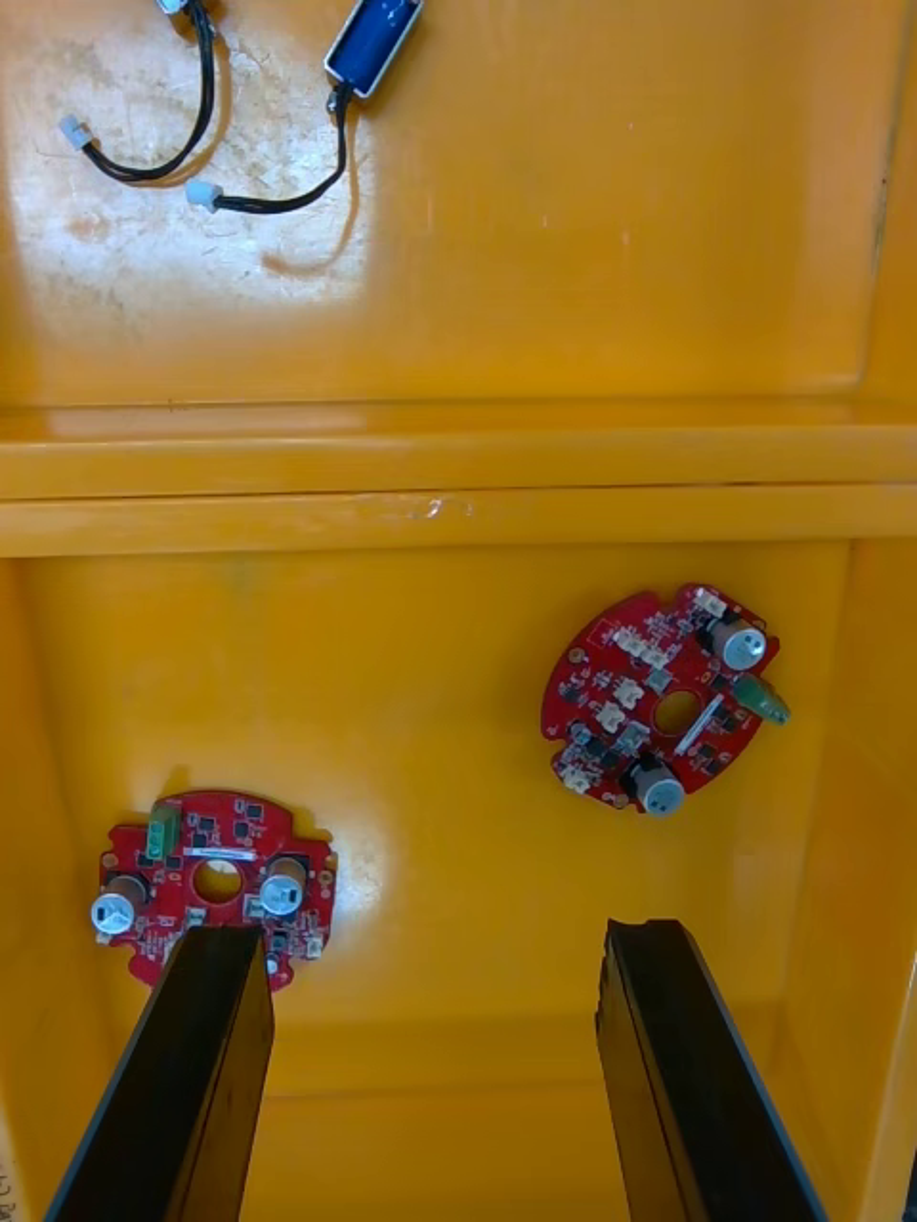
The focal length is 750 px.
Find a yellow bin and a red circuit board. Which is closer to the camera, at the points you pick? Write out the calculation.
Yellow bin: pixel (354, 510), depth ≈ 19.8 cm
Red circuit board: pixel (249, 833), depth ≈ 29.3 cm
Comparison: 19.8 < 29.3
Closer to the camera: yellow bin
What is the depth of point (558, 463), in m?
0.20
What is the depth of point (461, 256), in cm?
24.0
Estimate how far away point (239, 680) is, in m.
0.28
